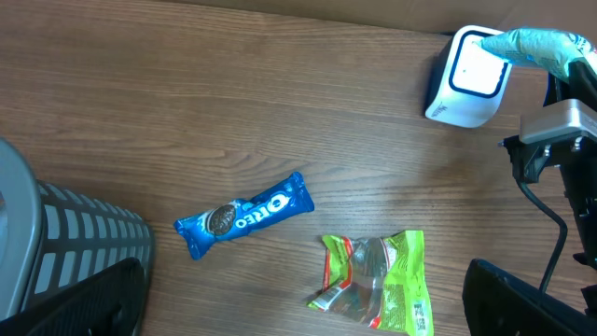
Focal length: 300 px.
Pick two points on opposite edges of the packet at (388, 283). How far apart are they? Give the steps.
True size: about 14.2 cm
Edge pixels: (324, 283), (424, 283)
Apparent size = 424 - 324 = 100 px
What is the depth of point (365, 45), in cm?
51.0
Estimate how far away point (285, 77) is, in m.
0.498
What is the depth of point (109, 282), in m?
0.076
